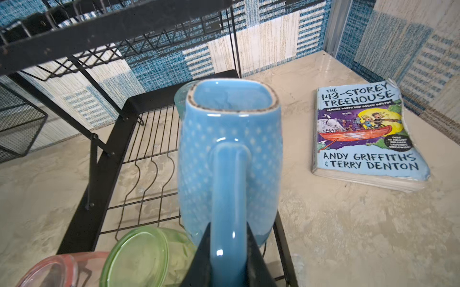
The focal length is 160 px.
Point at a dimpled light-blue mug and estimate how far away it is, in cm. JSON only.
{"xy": [230, 147], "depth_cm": 8.2}
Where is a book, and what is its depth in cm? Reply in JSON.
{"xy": [365, 150], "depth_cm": 25.5}
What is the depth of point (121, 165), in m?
0.355
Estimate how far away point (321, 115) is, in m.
0.317
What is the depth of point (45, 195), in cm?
37.3
